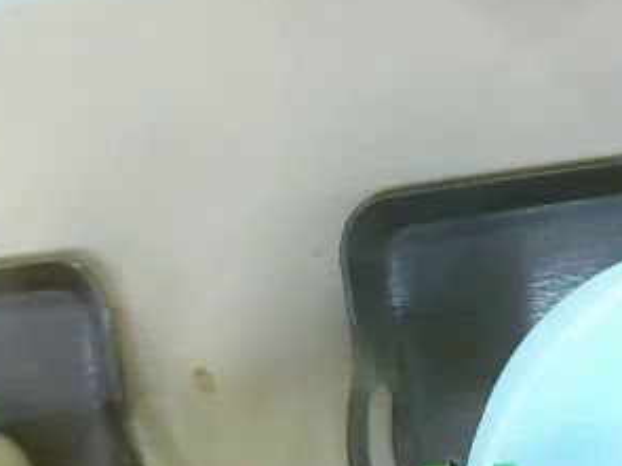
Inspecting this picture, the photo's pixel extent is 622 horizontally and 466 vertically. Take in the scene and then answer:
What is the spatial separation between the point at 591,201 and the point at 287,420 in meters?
0.214

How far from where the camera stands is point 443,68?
0.417 m

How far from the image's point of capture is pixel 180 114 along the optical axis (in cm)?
41.6

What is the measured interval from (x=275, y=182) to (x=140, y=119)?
8.3cm

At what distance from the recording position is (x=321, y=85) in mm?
417

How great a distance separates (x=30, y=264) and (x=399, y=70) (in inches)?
9.05

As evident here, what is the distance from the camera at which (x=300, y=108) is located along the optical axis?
417 mm

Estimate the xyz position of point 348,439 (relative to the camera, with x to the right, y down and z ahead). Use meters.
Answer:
(0.019, 0.115, 0.415)

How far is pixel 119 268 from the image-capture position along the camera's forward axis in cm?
41.8

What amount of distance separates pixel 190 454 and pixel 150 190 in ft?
0.489

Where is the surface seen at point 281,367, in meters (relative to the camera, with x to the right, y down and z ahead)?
(-0.017, 0.074, 0.420)

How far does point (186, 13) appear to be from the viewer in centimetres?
41.4

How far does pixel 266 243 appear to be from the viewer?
41.8cm

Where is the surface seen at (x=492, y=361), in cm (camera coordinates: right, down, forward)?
(10.1, 7.3, 41.7)

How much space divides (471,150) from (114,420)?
25.3 centimetres

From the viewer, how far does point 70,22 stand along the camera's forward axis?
16.25 inches

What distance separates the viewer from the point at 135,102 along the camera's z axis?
1.362 feet

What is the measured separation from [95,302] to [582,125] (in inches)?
11.56
